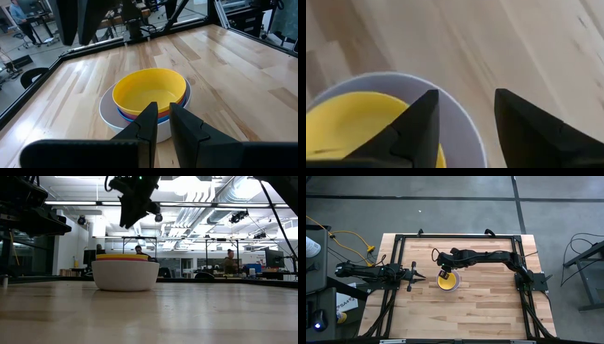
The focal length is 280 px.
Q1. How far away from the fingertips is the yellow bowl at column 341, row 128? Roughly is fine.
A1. Looks like 15 centimetres.

